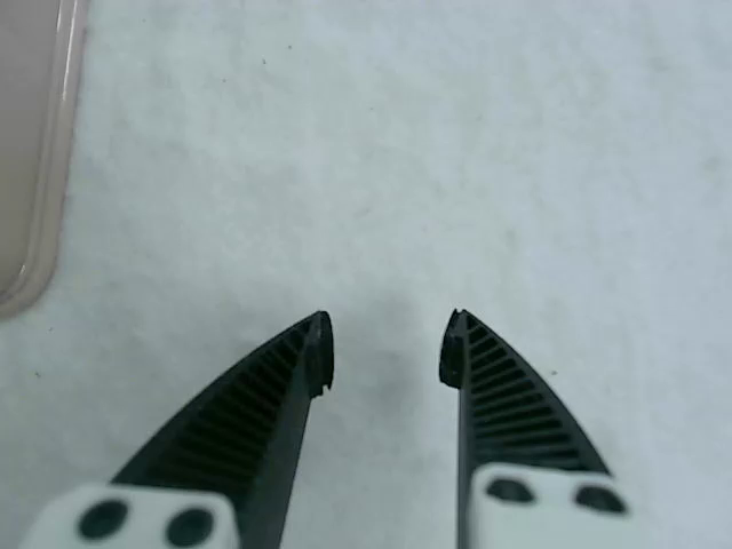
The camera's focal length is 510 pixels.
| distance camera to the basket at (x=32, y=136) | 182 mm |
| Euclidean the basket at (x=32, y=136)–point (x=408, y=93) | 144 mm |
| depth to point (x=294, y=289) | 210 mm |
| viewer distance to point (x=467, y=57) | 227 mm |
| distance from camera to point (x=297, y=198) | 213 mm |
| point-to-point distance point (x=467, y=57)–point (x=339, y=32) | 57 mm |
